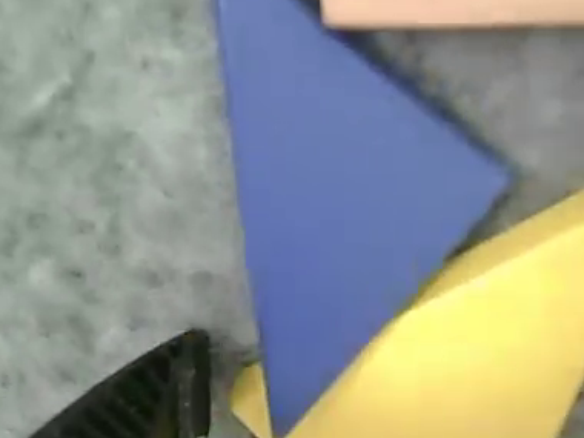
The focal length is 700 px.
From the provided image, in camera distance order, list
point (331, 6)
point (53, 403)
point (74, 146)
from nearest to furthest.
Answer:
point (331, 6)
point (74, 146)
point (53, 403)

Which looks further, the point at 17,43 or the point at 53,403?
the point at 53,403

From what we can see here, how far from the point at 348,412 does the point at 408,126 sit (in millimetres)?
46

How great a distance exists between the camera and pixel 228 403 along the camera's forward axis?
123 millimetres

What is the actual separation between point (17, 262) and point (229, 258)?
36mm

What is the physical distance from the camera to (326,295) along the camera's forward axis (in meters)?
0.097

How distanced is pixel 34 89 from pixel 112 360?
0.050 m

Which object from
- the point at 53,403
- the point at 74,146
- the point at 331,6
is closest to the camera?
the point at 331,6

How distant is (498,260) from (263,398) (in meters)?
0.043

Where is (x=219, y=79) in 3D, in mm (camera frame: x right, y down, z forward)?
(-10, -19, 96)

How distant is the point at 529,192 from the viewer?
0.099 m

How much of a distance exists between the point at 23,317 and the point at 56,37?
1.99 inches

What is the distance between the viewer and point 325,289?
0.097 meters

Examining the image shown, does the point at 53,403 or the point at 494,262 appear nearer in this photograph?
the point at 494,262

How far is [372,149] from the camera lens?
0.088 metres

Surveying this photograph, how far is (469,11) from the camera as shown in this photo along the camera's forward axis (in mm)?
80

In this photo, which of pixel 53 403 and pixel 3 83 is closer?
pixel 3 83

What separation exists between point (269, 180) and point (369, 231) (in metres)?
0.015

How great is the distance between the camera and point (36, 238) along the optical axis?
111 millimetres

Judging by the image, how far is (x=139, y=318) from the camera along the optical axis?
116 millimetres

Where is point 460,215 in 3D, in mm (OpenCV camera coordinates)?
(21, 0, 91)

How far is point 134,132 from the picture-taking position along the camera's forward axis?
3.95 inches

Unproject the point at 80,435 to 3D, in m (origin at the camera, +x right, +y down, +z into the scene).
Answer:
(-0.029, 0.030, 0.094)
